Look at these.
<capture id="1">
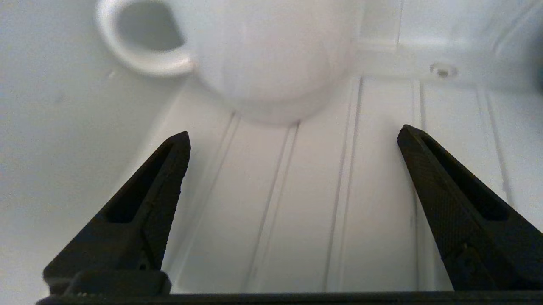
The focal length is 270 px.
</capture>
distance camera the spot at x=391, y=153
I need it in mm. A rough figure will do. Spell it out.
one hundred twenty-nine millimetres
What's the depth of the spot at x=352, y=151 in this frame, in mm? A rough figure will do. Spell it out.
one hundred thirty-two millimetres
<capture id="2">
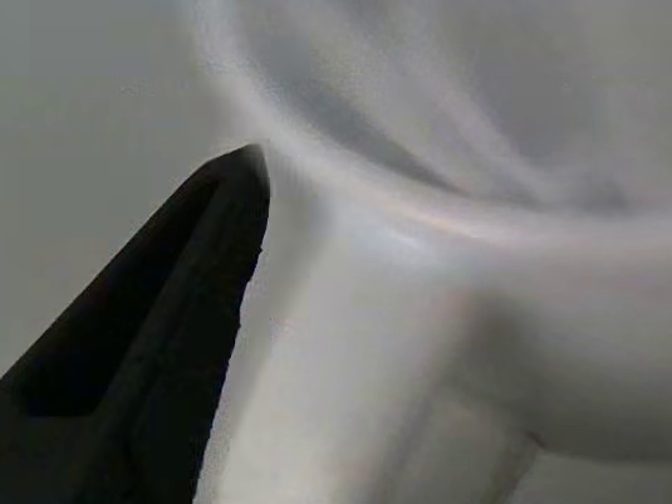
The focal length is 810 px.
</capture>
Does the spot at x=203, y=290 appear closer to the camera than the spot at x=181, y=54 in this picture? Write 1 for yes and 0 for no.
1
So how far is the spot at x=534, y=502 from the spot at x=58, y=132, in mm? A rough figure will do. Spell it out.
one hundred twenty-eight millimetres
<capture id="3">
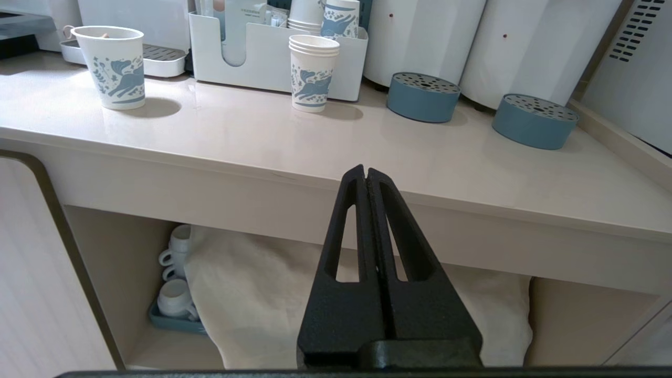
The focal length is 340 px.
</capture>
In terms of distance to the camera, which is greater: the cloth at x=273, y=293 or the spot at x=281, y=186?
the cloth at x=273, y=293
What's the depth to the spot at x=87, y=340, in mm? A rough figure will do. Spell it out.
five hundred ninety-one millimetres
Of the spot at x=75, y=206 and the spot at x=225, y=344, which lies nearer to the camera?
the spot at x=75, y=206
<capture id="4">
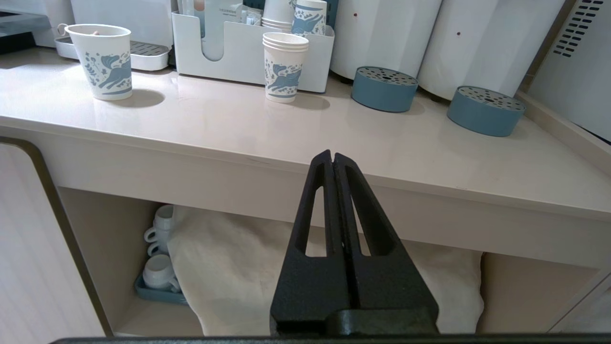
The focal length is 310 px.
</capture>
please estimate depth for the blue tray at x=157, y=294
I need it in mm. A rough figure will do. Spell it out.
seven hundred fifteen millimetres
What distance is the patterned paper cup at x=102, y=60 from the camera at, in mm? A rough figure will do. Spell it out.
four hundred eight millimetres
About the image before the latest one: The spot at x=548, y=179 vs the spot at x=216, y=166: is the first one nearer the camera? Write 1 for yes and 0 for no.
0
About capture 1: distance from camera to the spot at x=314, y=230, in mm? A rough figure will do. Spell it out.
one hundred fourteen millimetres
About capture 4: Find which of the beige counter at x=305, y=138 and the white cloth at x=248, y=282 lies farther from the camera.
the white cloth
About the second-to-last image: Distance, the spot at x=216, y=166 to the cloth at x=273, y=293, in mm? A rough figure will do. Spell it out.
three hundred seventy-two millimetres
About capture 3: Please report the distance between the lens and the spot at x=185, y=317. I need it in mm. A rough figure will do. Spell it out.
seven hundred seventeen millimetres
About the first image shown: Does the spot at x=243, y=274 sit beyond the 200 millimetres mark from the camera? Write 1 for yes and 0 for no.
0
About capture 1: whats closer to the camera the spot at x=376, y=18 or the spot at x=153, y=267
the spot at x=153, y=267
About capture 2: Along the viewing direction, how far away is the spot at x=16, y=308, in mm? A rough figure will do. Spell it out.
one hundred eighty-seven millimetres
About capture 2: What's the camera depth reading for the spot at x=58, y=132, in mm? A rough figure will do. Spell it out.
one hundred ninety millimetres
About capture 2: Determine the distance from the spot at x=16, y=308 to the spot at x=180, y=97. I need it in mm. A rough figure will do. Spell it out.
sixty-two millimetres
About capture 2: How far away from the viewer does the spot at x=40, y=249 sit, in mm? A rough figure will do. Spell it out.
one hundred eighty-nine millimetres
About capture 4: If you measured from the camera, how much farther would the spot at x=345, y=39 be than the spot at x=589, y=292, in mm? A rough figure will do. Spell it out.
one hundred forty-seven millimetres
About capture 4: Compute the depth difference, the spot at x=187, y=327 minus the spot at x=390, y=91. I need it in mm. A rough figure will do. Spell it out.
one hundred forty-eight millimetres
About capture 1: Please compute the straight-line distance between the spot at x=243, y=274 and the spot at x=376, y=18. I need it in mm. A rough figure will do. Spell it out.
one hundred fifty-six millimetres
